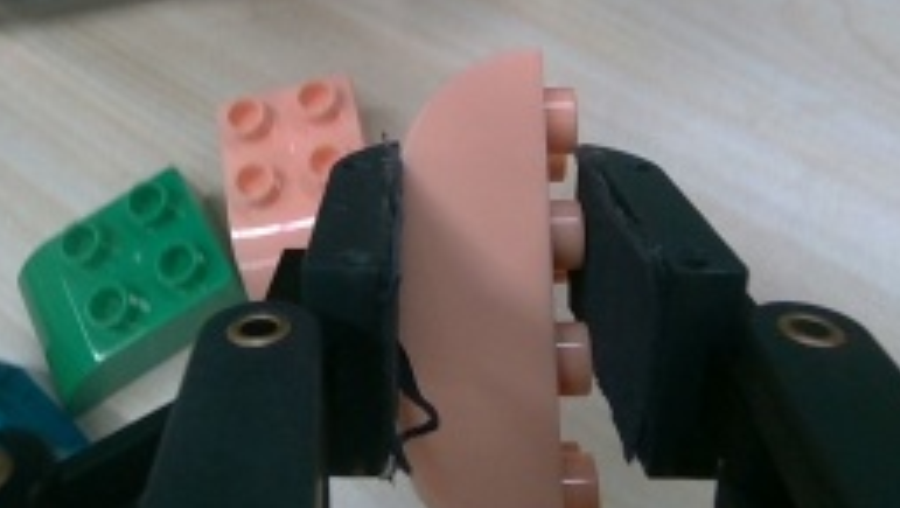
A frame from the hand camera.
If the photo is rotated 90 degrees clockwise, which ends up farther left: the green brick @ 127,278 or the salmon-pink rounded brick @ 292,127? the green brick
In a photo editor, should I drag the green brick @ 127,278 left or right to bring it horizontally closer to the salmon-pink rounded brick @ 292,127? right
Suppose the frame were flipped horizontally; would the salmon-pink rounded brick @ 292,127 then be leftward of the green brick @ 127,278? yes
